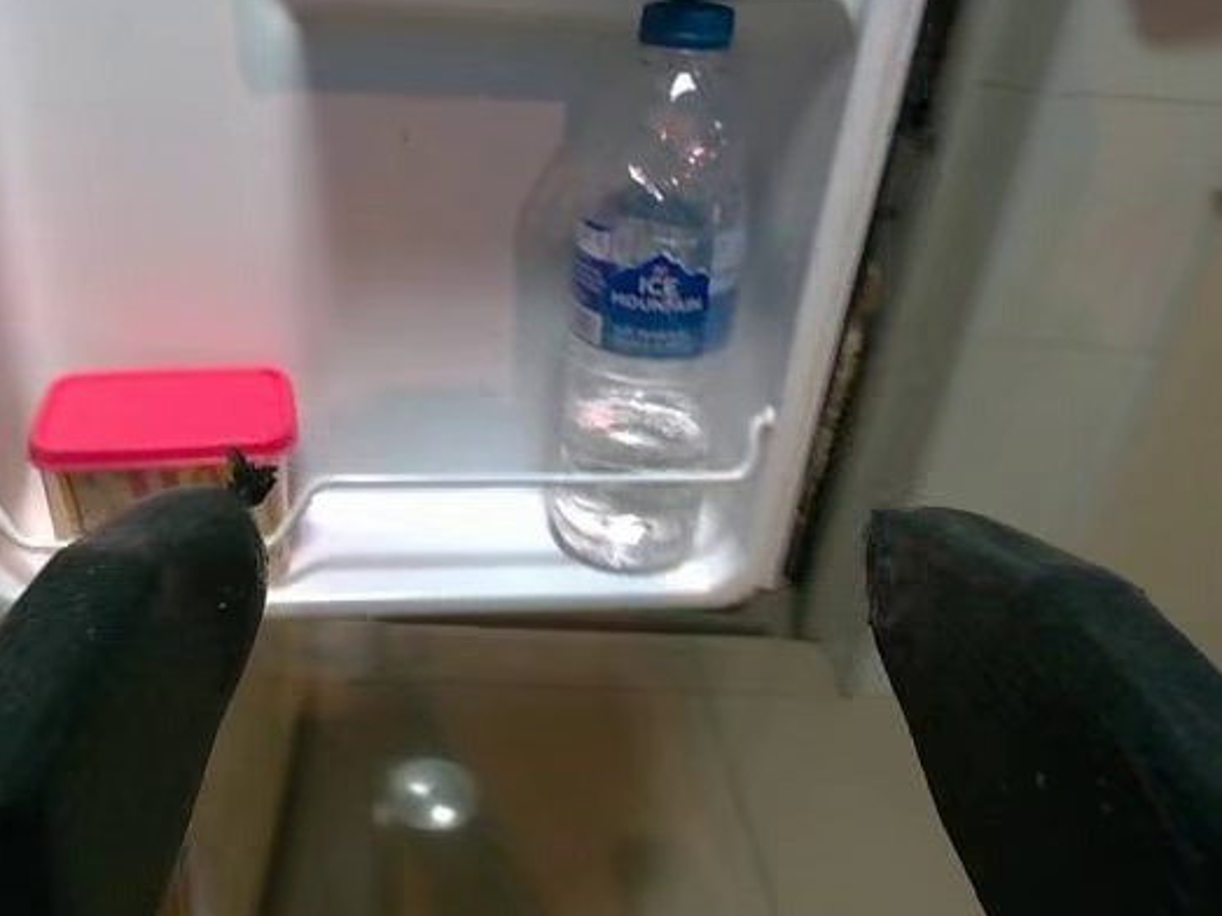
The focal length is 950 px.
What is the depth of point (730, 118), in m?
0.31
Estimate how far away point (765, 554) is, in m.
0.37
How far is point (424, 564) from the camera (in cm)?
36.0
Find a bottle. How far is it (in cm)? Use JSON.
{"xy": [657, 176], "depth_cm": 31.9}
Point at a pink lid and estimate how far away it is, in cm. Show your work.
Pixel: (164, 417)
Edge pixels: (32, 424), (296, 413)
Span in pixels = sqrt((296 - 32)^2 + (424 - 413)^2) = 264 px
Actual span: about 9.1 cm
Depth = focal length * actual span / span in pixels = 950 * 9.1 / 264 = 32.7 cm
